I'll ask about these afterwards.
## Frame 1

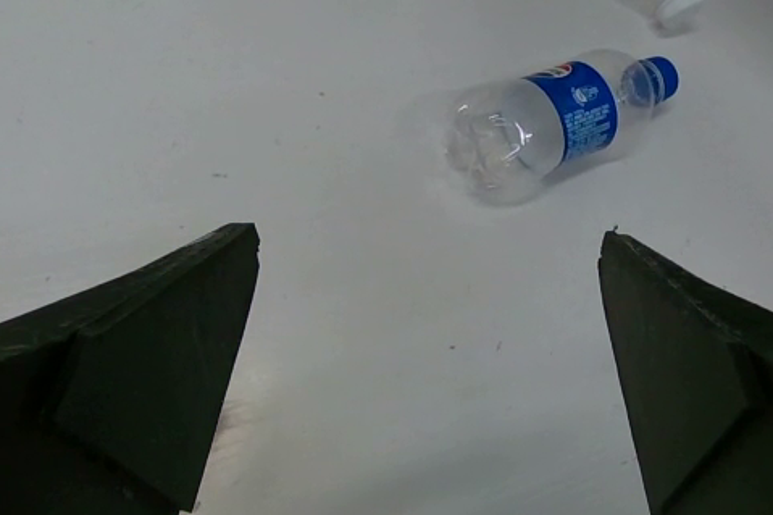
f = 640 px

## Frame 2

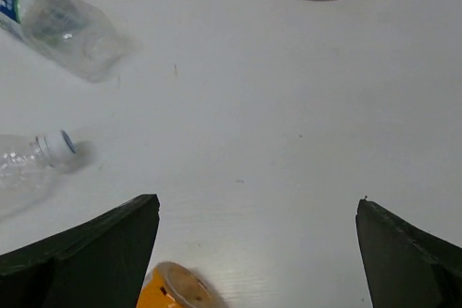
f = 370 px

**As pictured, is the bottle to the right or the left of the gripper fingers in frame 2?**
left

